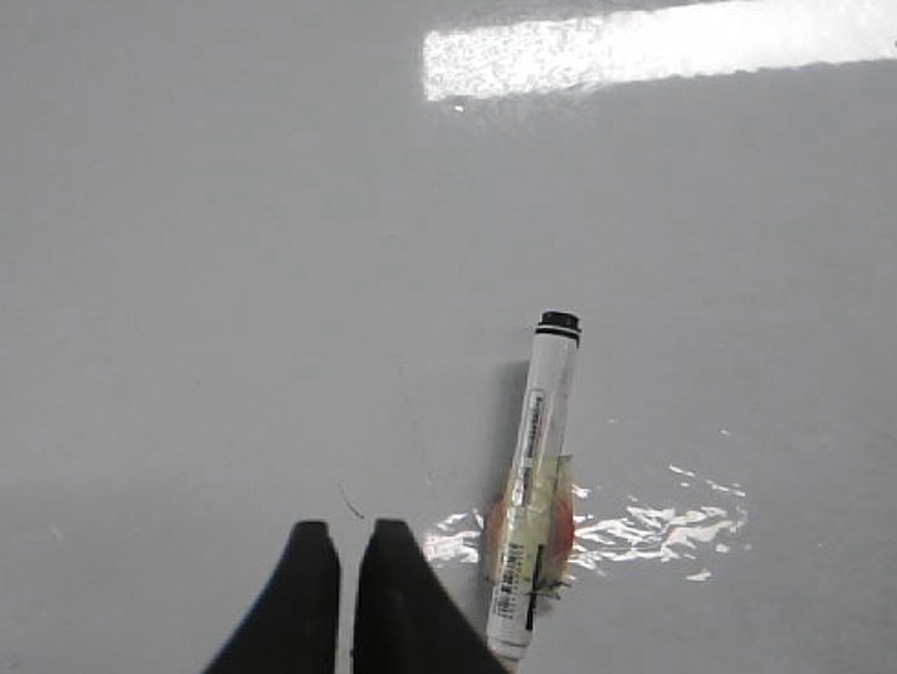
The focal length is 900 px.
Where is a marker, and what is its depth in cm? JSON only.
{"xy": [529, 489], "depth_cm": 30.1}
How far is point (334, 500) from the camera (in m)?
0.327
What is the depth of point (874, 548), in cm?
32.4
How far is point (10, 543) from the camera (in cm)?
32.6
